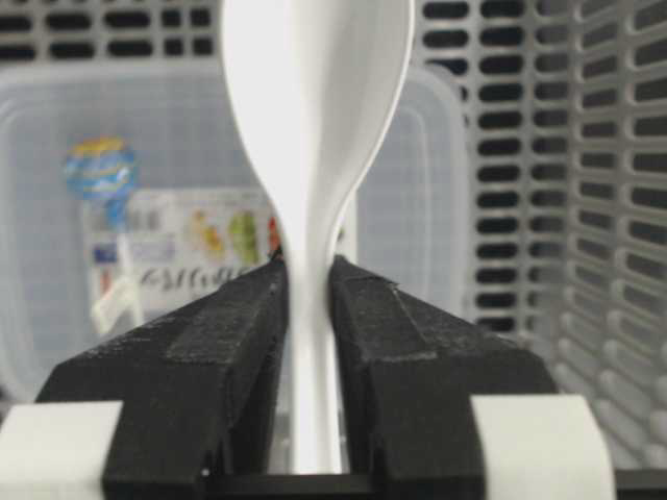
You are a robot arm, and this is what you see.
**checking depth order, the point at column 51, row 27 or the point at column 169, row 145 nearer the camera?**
The point at column 169, row 145

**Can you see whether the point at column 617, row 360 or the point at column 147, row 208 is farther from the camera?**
The point at column 617, row 360

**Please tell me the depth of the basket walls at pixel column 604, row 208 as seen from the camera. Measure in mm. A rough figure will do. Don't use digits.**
Three hundred twenty millimetres

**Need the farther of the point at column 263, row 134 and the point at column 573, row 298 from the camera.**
The point at column 573, row 298

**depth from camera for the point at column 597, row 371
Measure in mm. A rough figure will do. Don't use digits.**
Three hundred thirty-six millimetres

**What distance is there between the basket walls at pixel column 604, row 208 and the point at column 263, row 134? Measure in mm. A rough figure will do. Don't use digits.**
Two hundred seventeen millimetres

